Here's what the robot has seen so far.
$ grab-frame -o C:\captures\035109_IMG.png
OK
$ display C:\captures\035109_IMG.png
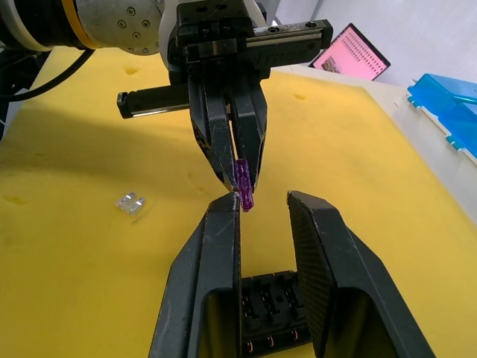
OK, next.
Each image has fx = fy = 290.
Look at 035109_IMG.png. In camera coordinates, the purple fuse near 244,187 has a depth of 13.3 cm.
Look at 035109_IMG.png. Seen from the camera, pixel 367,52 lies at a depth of 99.5 cm.
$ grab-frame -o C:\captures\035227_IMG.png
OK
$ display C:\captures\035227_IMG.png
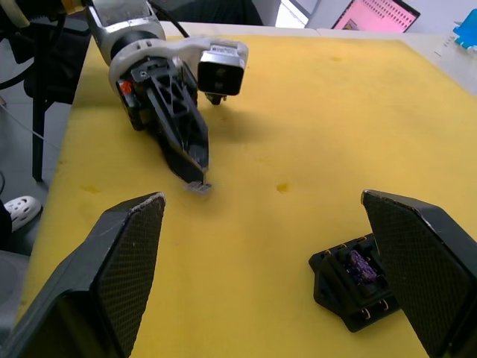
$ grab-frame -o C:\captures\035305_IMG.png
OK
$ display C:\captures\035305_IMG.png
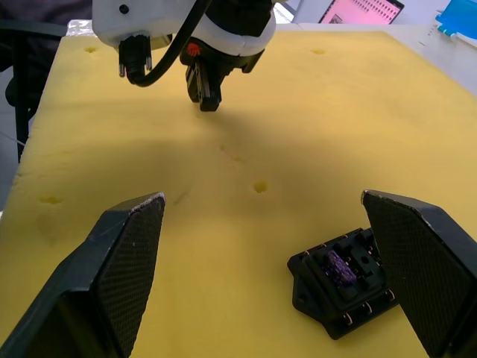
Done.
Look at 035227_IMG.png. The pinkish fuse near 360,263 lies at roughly 17.3 cm from the camera.
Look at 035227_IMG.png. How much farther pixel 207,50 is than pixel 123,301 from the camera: 18.4 cm.
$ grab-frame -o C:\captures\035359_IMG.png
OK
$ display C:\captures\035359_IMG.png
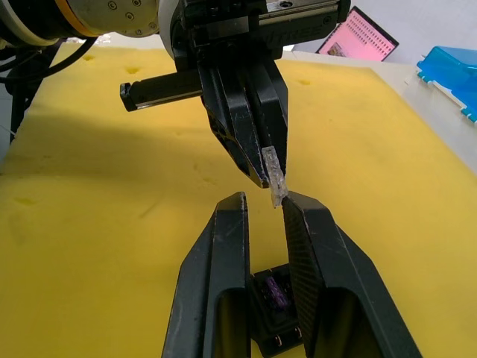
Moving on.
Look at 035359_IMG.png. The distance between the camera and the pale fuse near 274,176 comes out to 10.6 cm.
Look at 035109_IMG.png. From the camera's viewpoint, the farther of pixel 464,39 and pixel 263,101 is pixel 464,39.
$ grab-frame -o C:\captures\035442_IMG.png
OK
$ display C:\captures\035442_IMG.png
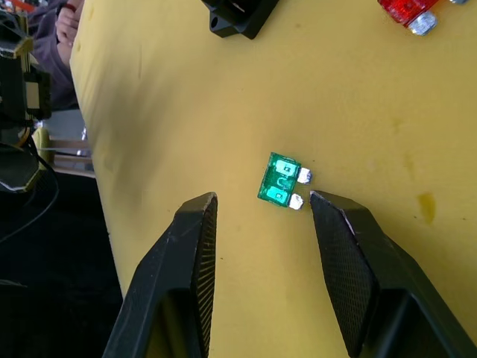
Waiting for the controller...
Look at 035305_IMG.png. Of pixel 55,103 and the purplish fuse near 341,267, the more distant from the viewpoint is pixel 55,103.
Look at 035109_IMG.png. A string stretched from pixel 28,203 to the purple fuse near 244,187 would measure 18.0 cm.
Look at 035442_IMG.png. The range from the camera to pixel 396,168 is 8.7 cm.
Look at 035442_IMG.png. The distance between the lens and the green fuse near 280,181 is 11.6 cm.
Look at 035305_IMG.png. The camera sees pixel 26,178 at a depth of 21.3 cm.
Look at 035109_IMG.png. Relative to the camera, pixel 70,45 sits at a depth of 22.0 cm.
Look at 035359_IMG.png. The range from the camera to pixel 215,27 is 12.8 cm.
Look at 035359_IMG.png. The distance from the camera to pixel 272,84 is 13.3 cm.
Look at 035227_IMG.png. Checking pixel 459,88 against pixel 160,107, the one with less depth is pixel 160,107.
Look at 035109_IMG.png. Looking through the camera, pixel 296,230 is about 9.1 cm away.
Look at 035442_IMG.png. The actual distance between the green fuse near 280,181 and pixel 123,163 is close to 17.6 cm.
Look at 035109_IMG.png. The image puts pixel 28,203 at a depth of 21.5 cm.
